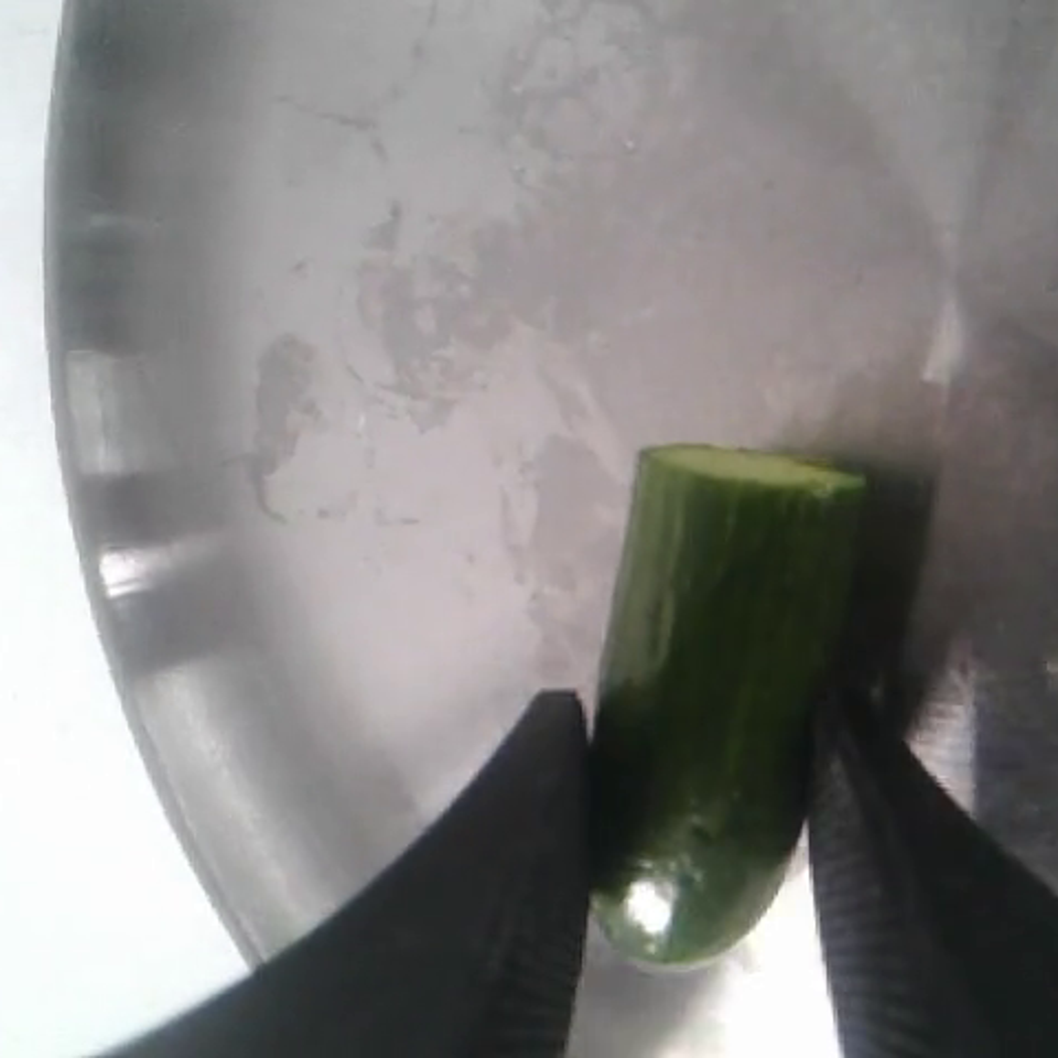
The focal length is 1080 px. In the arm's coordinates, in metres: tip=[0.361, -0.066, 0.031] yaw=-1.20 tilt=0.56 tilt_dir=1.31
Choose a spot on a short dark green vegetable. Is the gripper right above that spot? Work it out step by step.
Short dark green vegetable: pixel (724, 695)
Spot straight below the gripper: (702, 768)
Gap right in the picture ~ 0.008 m
Gap up in the picture ~ 0.011 m
Picture right, in the arm's axes = (cos(yaw), sin(yaw)) = (cos(-1.20), sin(-1.20)) = (0.362, -0.932)
Picture up, in the arm's axes = (-sin(yaw), cos(yaw)) = (0.932, 0.362)
Move = gap right * picture right + gap up * picture up = 0.008 * (0.362, -0.932) + 0.011 * (0.932, 0.362) = (0.013, -0.003) m
New position = tip + move = (0.361, -0.066) + (0.013, -0.003) = (0.374, -0.069) m
Length of the move = sqrt(0.013**2 + (-0.003)**2) = 0.013 m
Lined up (within 0.02 m)? 0.013 < 0.02, so yes
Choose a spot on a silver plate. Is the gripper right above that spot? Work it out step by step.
Silver plate: pixel (384, 331)
Spot straight below the gripper: (702, 768)
Gap right in the picture ~ -0.055 m
Gap up in the picture ~ 0.051 m
Picture right, in the arm's axes = (cos(yaw), sin(yaw)) = (cos(-1.20), sin(-1.20)) = (0.362, -0.932)
Picture up, in the arm's axes = (-sin(yaw), cos(yaw)) = (0.932, 0.362)
Move = gap right * picture right + gap up * picture up = -0.055 * (0.362, -0.932) + 0.051 * (0.932, 0.362) = (0.028, 0.070) m
New position = tip + move = (0.361, -0.066) + (0.028, 0.070) = (0.389, 0.004) m
Length of the move = sqrt(0.028**2 + 0.070**2) = 0.075 m
Lined up (within 0.02 m)? 0.075 >= 0.02, so no
